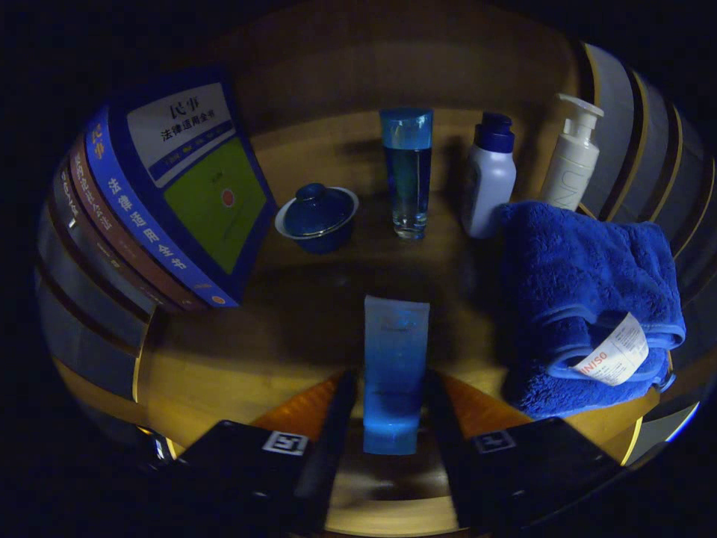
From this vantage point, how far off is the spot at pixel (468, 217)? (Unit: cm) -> 19.5 centimetres
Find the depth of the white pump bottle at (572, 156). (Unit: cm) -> 12.0 centimetres
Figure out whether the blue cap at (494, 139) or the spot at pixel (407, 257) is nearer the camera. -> The blue cap at (494, 139)
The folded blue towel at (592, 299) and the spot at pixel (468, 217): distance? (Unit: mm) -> 140 millimetres
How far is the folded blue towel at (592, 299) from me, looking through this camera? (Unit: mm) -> 73 millimetres
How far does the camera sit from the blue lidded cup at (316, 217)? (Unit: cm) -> 18.7 centimetres
